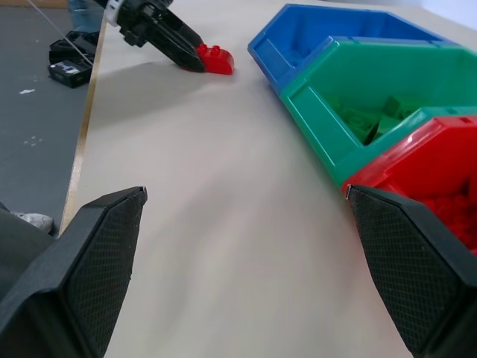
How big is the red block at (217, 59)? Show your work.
Actual size ≈ 3.9 cm
Edge pixels: (200, 57), (233, 61)
Size in the image = √((233 − 200)² + (61 − 57)²) = 33 px
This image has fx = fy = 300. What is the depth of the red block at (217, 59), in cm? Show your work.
Depth = focal length × actual size ÷ size in the image = 300 × 3.9 ÷ 33 = 35.5 cm
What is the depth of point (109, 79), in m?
0.307
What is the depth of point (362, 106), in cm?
28.6
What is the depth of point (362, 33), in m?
0.368
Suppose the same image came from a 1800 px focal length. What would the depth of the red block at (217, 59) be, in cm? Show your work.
Depth = focal length × actual size ÷ size in the image = 1800 × 3.9 ÷ 33 = 212.7 cm
